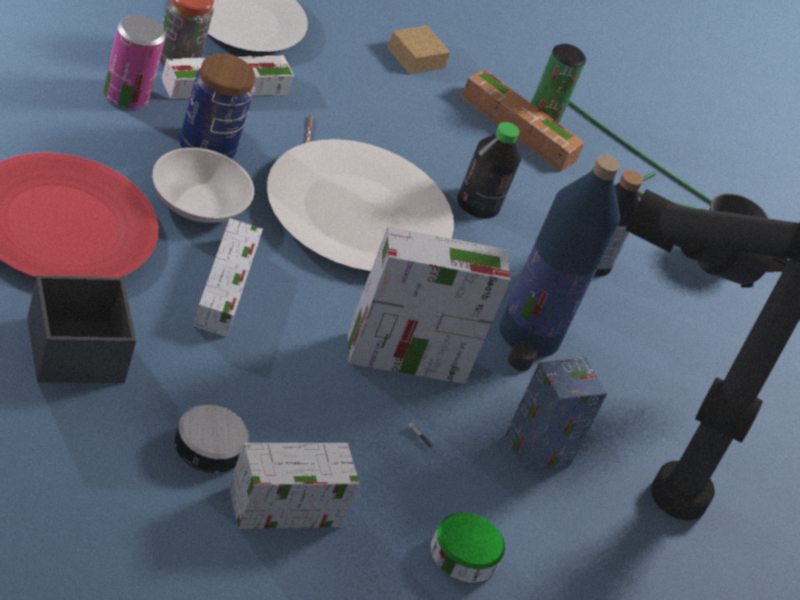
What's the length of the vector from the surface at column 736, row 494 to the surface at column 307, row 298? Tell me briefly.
Roughly 0.62 meters in a straight line.
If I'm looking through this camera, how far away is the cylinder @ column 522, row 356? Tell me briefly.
Close to 2.67 meters.
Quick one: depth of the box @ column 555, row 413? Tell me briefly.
Maybe 2.48 meters.
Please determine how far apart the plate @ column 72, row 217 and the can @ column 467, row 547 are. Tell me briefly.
My estimate is 0.70 meters.
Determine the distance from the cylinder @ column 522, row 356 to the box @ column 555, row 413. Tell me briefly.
I'd say 0.20 meters.
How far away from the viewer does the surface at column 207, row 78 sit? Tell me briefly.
That's 2.71 meters.
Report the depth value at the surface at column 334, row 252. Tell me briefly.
About 2.72 meters from the camera.
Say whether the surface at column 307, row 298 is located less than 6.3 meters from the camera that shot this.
Yes.
